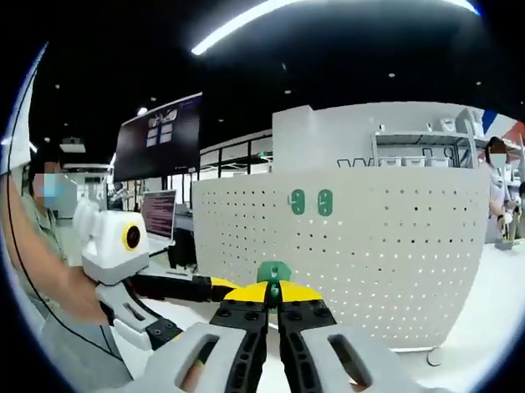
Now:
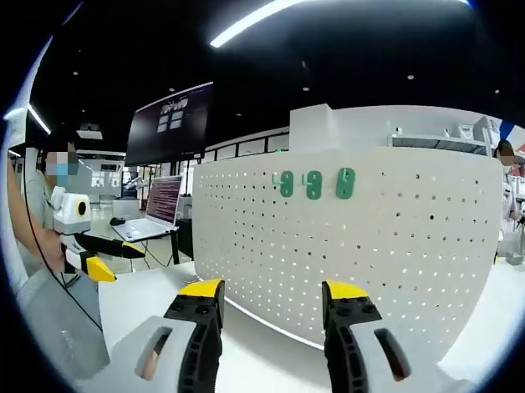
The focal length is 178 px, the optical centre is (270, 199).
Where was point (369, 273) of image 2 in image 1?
[363, 274]
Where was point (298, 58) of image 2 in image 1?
[279, 62]
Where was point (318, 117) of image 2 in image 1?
[300, 119]
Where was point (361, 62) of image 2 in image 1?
[342, 63]
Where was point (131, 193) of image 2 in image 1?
[117, 205]
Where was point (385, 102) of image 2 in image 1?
[367, 100]
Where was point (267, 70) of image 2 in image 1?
[249, 75]
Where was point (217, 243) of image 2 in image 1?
[220, 256]
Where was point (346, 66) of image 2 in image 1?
[327, 67]
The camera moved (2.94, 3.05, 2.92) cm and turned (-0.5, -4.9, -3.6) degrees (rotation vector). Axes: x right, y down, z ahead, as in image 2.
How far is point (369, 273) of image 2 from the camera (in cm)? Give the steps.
Match in image 1: (363, 274)
Lens distortion: too large to triangulate
Depth by eye ≈ 21.1 cm
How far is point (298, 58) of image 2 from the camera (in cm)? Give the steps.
Match in image 1: (279, 62)
Lens distortion: too large to triangulate
Depth by eye ≈ 174.8 cm
